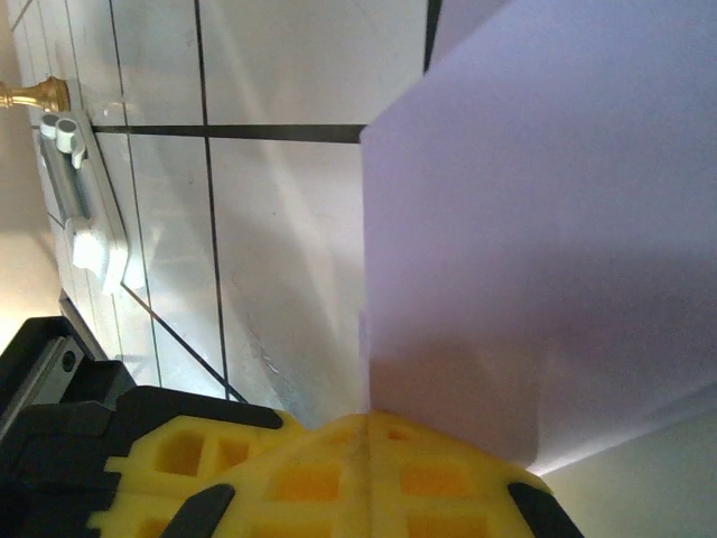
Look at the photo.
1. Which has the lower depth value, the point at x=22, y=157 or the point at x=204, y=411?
The point at x=204, y=411
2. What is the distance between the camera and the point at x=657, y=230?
2.1 inches
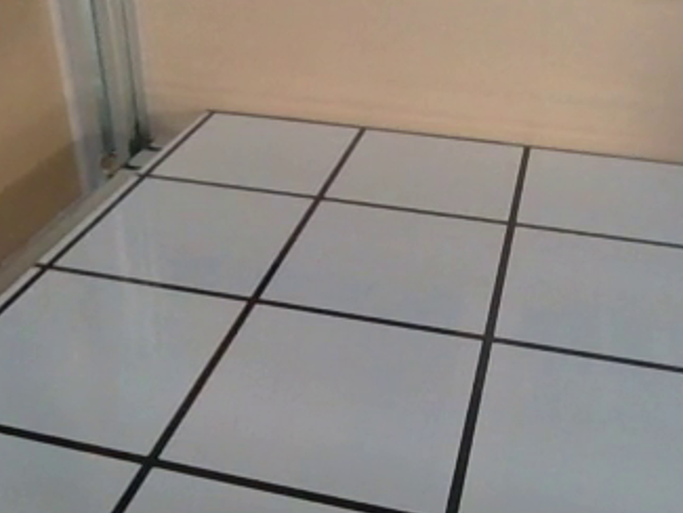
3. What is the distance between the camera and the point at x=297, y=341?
13.2 inches
